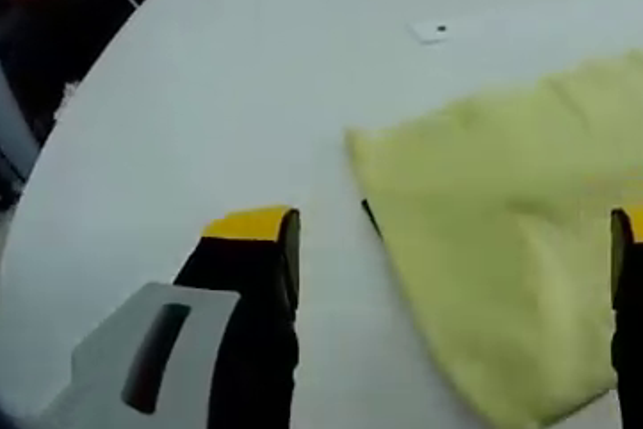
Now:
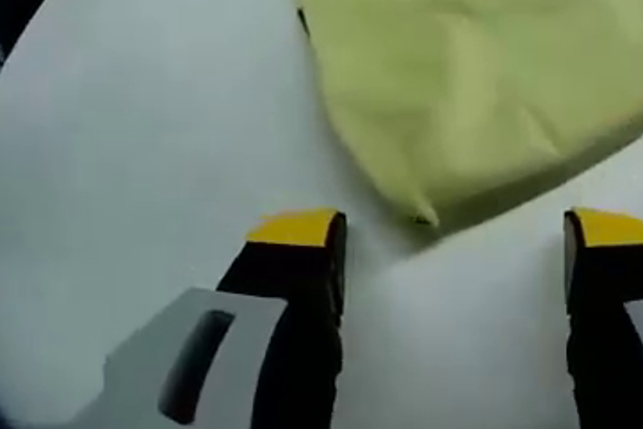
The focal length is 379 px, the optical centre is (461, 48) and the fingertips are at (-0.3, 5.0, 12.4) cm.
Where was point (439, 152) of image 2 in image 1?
[539, 378]
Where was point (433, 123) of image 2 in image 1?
[530, 351]
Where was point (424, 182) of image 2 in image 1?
[531, 408]
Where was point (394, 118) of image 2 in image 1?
[493, 348]
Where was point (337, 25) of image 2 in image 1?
[412, 231]
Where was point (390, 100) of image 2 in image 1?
[486, 329]
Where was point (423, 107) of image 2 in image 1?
[520, 339]
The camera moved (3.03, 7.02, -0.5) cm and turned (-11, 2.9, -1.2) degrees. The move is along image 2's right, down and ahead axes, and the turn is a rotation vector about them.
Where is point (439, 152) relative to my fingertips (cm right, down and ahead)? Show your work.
Same point in image 1: (539, 378)
Lens distortion: too large to triangulate
Estimated depth ≈ 13.4 cm
Right of the camera = (x − centre x) × depth ÷ focal length = (439 − 461) × 13.4 ÷ 379 = -0.8 cm
Down from the camera = (y − centre y) × depth ÷ focal length = (152 − 48) × 13.4 ÷ 379 = 3.7 cm
From the fingertips = (right, down, depth) − fingertips = (-0.8, 3.7, 13.4) − (-0.3, 5.0, 12.4) = (-0.5, -1.3, 1.0) cm
If I closed now, would that point be between the fingertips? maybe
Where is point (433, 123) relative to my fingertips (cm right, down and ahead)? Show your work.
Same point in image 1: (530, 351)
Lens distortion: too large to triangulate
Estimated depth ≈ 14.6 cm
Right of the camera = (x − centre x) × depth ÷ focal length = (433 − 461) × 14.6 ÷ 379 = -1.1 cm
Down from the camera = (y − centre y) × depth ÷ focal length = (123 − 48) × 14.6 ÷ 379 = 2.9 cm
From the fingertips = (right, down, depth) − fingertips = (-1.1, 2.9, 14.6) − (-0.3, 5.0, 12.4) = (-0.8, -2.1, 2.2) cm
If I closed now, would that point be between the fingertips? no
